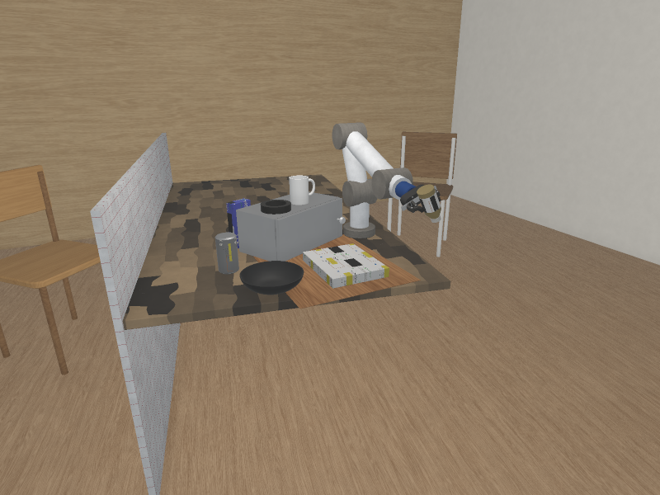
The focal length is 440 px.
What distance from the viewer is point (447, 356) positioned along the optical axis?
2085 mm

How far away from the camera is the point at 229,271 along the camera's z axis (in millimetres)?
1403

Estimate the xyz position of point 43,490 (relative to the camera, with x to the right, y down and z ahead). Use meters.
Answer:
(-0.922, 0.781, 1.416)

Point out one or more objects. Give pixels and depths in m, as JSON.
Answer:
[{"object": "box", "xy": [345, 265], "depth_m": 1.389}, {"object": "can", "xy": [227, 252], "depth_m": 1.381}, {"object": "bottle", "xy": [430, 202], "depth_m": 1.267}]

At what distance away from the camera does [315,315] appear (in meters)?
2.461

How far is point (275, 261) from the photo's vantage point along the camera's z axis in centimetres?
137.7

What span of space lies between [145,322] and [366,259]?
0.682 meters

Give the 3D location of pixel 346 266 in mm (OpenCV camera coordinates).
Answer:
(51, 58, 1383)

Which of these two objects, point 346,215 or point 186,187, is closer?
point 346,215

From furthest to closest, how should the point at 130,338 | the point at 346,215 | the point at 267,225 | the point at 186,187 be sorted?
the point at 186,187 > the point at 346,215 > the point at 267,225 > the point at 130,338

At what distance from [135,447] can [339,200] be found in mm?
1161

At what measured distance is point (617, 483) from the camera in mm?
1424

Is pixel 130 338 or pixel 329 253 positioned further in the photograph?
pixel 329 253

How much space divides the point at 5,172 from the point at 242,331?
132.1 cm

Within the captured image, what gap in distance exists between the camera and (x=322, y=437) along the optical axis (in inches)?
63.67

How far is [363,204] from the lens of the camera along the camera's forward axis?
169.0 cm

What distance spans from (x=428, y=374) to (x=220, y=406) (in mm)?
901

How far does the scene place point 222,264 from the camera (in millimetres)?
1396
